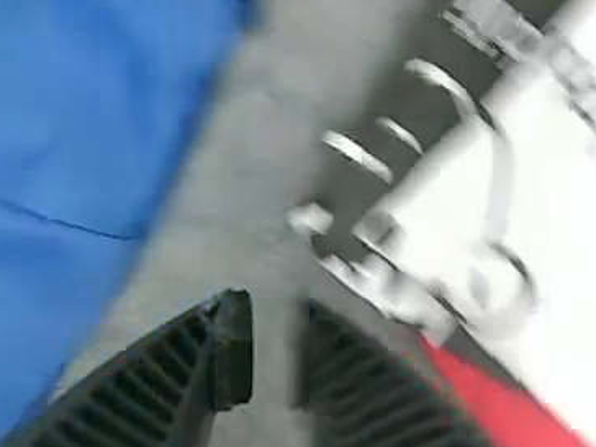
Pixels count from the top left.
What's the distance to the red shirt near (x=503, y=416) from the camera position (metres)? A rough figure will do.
0.27
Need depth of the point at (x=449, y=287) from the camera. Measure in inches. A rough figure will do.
9
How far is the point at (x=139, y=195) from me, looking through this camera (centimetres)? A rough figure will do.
27
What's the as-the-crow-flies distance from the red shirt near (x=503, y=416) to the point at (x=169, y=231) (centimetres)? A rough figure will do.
14
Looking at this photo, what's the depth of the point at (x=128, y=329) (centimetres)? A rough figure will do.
27
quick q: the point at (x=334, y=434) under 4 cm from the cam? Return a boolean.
false
